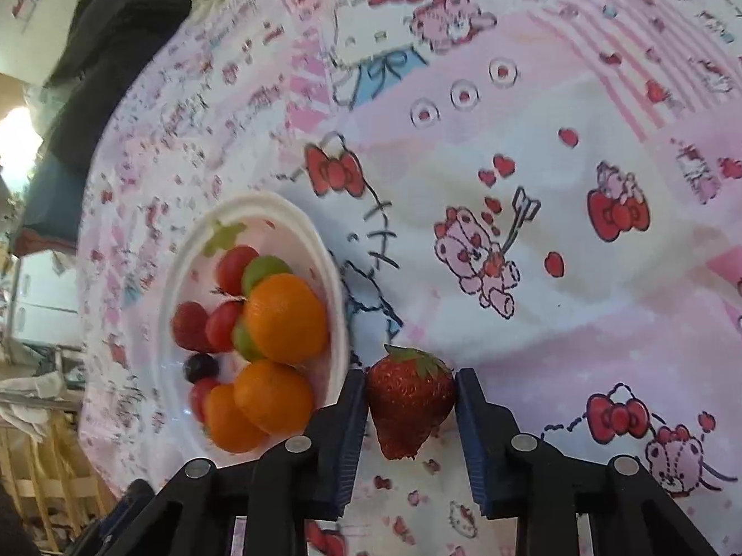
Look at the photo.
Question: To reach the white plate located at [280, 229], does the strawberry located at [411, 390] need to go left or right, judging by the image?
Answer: left

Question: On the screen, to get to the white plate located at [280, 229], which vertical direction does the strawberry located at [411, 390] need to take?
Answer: up

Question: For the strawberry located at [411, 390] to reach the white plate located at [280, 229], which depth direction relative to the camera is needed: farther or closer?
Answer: farther

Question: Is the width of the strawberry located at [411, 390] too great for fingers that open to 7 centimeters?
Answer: no

